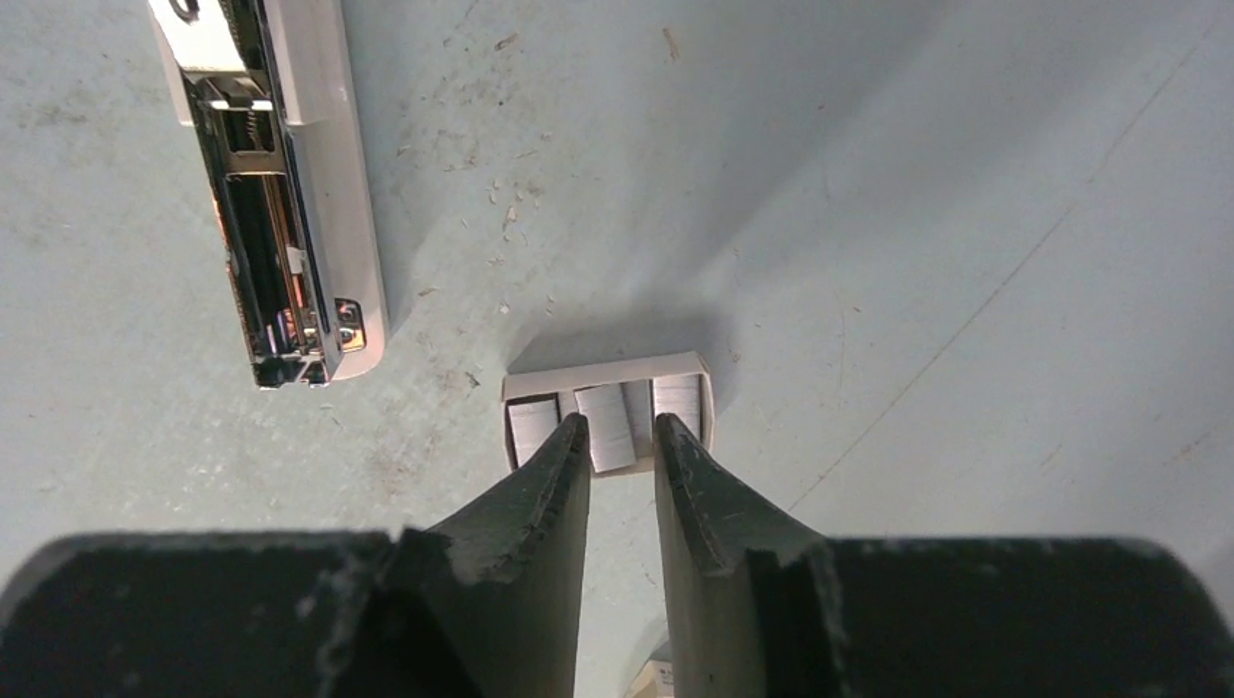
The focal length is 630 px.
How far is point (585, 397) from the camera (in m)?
0.164
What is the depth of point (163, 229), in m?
0.145
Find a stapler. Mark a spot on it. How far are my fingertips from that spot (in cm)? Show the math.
Where the fingertips would meet: pixel (619, 425), depth ≈ 14.9 cm
Stapler: pixel (255, 51), depth ≈ 10.7 cm
Forward = object depth − fingertip depth = 10.7 − 14.9 = -4.2 cm
Right of the fingertips ≈ -6.3 cm
Down from the fingertips ≈ -6.9 cm
Total distance = √(forward² + right² + down²) = √((-4.2)² + (-6.3)² + (-6.9)²) = 10.2 cm
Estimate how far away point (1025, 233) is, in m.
0.176
